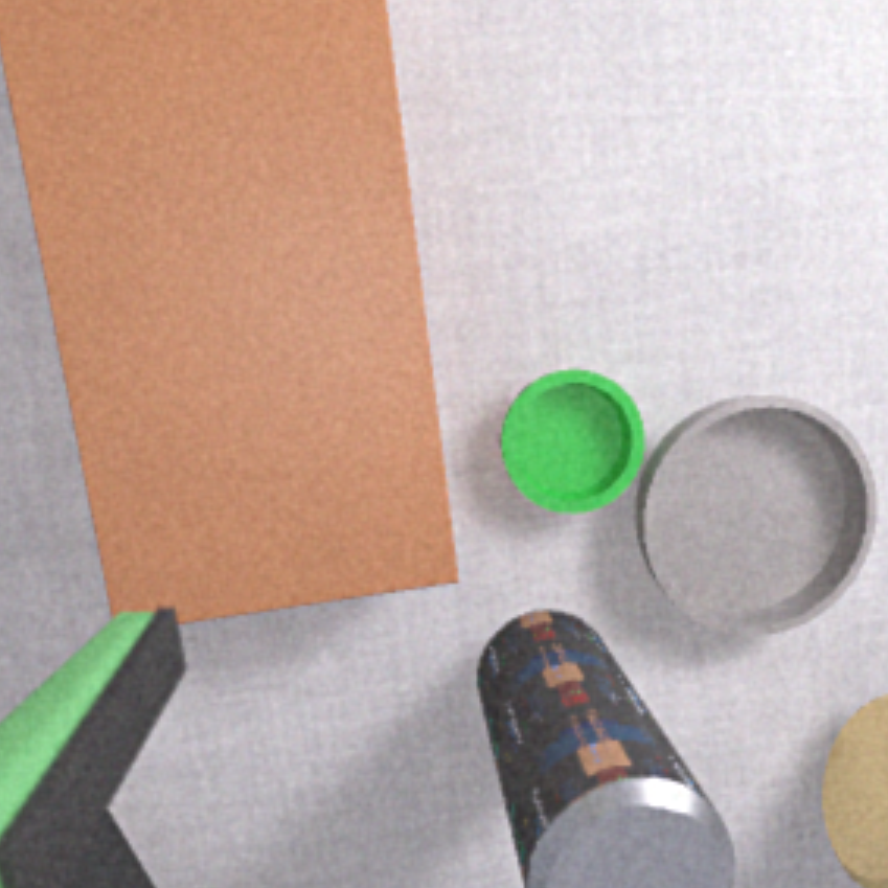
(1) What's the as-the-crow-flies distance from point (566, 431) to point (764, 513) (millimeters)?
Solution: 87 mm.
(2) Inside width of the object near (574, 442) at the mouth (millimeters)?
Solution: 44 mm.
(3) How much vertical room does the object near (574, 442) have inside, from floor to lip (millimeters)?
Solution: 11 mm.
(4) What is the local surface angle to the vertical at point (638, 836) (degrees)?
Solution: 90°.
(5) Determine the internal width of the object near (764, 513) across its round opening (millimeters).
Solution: 85 mm.
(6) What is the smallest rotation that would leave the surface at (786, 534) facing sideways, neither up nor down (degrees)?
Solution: 90°.
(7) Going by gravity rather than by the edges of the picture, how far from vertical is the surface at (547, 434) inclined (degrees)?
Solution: 90°.
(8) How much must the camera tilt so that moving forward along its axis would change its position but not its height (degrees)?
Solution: 81°.
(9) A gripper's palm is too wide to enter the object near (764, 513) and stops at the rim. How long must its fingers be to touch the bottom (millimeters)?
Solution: 15 mm.
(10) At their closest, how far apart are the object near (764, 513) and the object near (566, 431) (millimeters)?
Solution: 5 mm.
